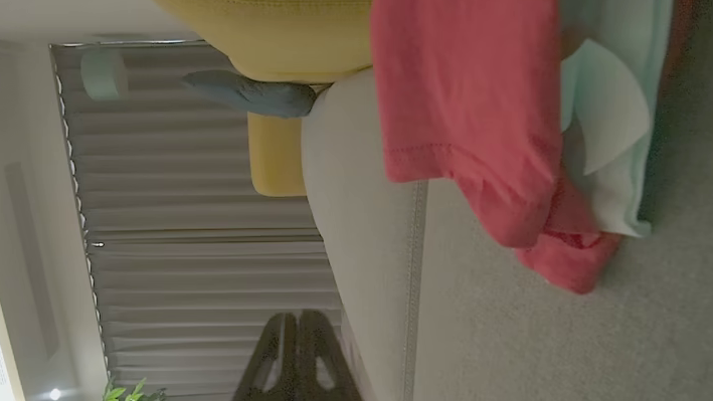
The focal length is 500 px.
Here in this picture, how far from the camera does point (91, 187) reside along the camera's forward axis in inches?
146.30

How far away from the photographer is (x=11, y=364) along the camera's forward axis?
2.665 metres

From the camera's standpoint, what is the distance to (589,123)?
0.538 feet

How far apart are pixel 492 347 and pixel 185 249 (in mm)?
3908

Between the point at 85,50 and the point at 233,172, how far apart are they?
1.275 metres

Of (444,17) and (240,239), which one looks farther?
(240,239)

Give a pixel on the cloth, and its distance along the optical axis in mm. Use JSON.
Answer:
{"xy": [465, 38], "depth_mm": 196}

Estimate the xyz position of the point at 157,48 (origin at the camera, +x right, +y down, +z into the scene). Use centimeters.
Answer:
(-143.0, -108.6, 362.6)

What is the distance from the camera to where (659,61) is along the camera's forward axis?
151mm

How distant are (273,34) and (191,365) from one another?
4057mm

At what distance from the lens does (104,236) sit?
12.401 ft

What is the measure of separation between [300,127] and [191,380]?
8.633ft

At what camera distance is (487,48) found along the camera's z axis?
17.7 centimetres

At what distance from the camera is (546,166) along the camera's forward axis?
0.163 m

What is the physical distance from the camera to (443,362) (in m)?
0.355

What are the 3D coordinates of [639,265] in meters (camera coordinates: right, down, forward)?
(0.095, 0.023, 0.177)

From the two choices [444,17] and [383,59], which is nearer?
[444,17]

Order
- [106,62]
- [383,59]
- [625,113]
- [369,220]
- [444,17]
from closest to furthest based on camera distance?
1. [625,113]
2. [444,17]
3. [383,59]
4. [369,220]
5. [106,62]
